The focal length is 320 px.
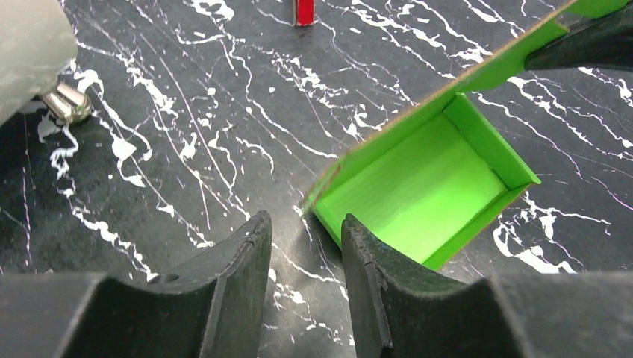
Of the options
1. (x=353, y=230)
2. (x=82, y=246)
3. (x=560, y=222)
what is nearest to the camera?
(x=353, y=230)

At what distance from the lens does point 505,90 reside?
0.912 feet

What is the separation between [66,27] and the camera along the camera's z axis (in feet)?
0.607

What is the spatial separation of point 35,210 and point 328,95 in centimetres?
22.5

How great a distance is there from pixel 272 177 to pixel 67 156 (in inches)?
5.88

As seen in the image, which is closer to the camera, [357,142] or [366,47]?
[357,142]

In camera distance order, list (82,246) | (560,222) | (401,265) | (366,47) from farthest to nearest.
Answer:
(366,47) > (560,222) > (82,246) > (401,265)

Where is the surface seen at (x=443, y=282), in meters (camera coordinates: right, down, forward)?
(0.030, 0.023, 0.073)

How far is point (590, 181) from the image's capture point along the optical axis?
0.246 metres

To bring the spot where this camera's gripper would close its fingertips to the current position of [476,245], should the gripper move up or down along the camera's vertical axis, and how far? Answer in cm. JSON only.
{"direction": "down", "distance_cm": 2.6}

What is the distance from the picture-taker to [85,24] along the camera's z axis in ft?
0.931

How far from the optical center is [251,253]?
0.096m

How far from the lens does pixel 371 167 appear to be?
0.761 ft

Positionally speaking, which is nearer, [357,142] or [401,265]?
[401,265]

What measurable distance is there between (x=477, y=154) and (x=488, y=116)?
0.049m

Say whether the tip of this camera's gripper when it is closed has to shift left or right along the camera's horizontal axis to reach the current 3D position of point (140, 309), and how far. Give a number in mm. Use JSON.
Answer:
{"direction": "left", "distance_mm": 19}

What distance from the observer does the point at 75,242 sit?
0.682 ft

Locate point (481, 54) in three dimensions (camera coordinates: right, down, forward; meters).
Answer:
(0.157, -0.117, 0.294)

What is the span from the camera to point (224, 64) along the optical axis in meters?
0.273

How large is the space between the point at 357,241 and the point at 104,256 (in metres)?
0.180

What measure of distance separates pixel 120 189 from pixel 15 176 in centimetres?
7.5

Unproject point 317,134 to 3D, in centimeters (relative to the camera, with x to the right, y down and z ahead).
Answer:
(0.5, -3.7, 25.0)

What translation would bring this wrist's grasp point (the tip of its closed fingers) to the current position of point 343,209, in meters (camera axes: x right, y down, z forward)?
(0.025, 0.001, 0.072)

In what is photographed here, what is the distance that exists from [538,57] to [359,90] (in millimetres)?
132

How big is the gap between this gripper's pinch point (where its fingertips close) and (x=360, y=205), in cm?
8.2

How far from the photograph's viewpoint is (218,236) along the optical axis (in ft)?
0.704
